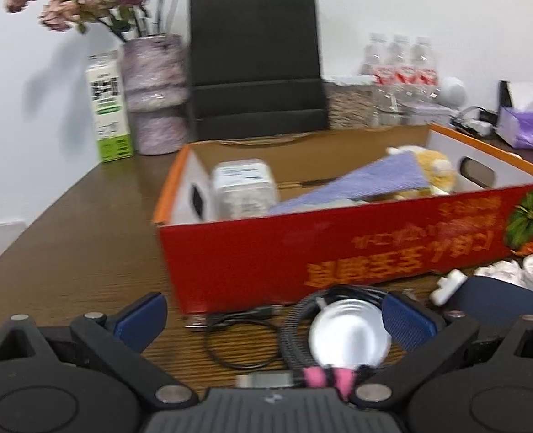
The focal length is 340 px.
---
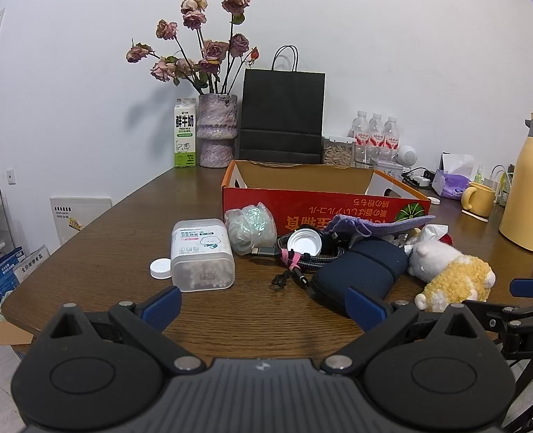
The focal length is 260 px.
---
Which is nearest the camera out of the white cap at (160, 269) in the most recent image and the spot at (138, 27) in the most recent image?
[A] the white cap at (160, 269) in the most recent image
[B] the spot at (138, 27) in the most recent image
A
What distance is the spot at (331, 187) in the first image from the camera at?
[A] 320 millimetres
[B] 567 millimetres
A
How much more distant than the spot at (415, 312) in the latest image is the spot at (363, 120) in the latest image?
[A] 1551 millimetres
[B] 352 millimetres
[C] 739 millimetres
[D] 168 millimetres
C
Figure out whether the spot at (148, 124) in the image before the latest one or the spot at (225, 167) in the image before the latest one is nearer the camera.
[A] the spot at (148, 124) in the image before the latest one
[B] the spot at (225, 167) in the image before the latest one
B
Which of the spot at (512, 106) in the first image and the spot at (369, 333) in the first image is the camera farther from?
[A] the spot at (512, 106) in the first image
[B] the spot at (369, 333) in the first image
A
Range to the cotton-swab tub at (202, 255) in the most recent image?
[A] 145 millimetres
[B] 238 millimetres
B
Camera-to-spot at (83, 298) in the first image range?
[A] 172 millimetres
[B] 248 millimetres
B
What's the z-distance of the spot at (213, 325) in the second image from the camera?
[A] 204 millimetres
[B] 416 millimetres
A
